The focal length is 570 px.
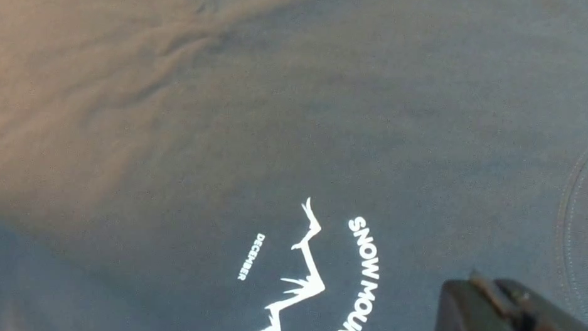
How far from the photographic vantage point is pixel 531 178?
336 mm

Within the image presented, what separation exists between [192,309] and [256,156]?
3.92 inches

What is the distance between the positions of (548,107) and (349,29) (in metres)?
0.13

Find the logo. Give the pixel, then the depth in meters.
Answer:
(312, 284), 0.325 meters

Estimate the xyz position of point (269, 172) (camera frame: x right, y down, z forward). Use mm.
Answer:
(-15, 4, 349)

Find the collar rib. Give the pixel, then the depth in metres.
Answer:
(582, 222), 0.326 metres

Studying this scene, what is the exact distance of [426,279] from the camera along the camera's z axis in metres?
0.32

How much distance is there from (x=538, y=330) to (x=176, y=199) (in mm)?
270

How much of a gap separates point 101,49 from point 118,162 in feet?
0.28

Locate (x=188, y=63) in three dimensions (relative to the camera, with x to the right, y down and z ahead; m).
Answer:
(-0.070, -0.068, 0.377)

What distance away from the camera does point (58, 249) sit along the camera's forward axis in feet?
1.12

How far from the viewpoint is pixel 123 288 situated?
332mm

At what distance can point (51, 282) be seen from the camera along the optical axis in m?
0.34

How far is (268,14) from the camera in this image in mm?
385

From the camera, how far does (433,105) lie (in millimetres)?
355

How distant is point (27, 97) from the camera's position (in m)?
0.38
